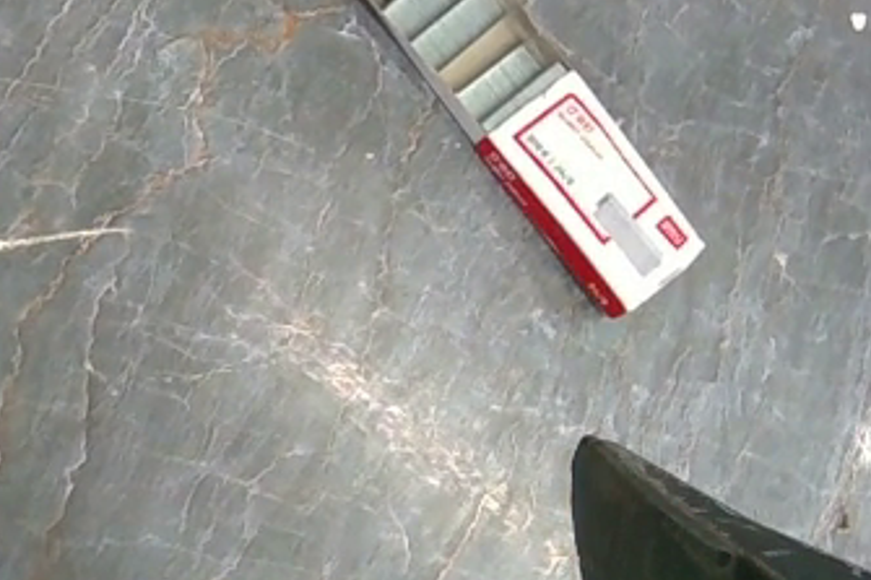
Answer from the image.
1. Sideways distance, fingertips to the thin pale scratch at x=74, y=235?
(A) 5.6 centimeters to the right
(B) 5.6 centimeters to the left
B
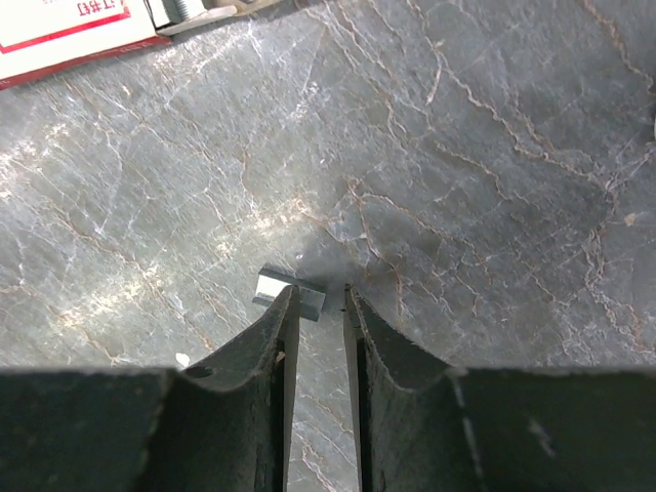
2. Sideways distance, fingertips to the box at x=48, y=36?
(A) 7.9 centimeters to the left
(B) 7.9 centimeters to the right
A
